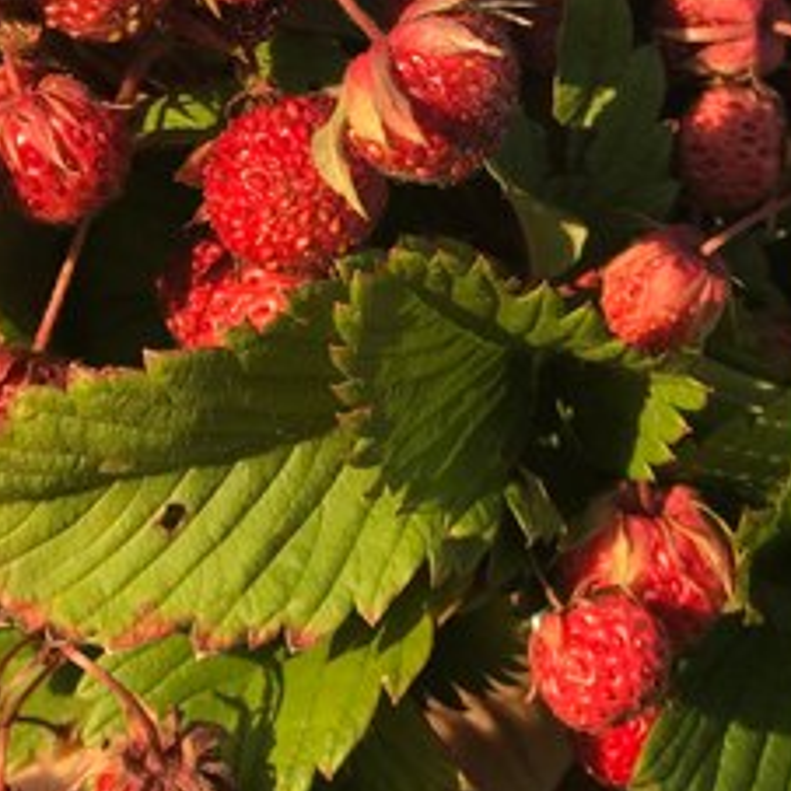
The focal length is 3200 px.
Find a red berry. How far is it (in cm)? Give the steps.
Pixel: (285, 190)
Opposite edges: (232, 120), (337, 257)
Apparent span = √((337 − 232)² + (257 − 120)²) = 173 px
Real span ≈ 1.4 cm
Depth = focal length × real span ÷ apparent span = 3200 × 1.4 ÷ 173 = 25.9 cm
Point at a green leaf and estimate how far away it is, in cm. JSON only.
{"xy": [194, 498], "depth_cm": 27.2}
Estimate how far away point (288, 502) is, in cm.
27.5
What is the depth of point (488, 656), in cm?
29.8
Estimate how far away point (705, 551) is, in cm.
27.2
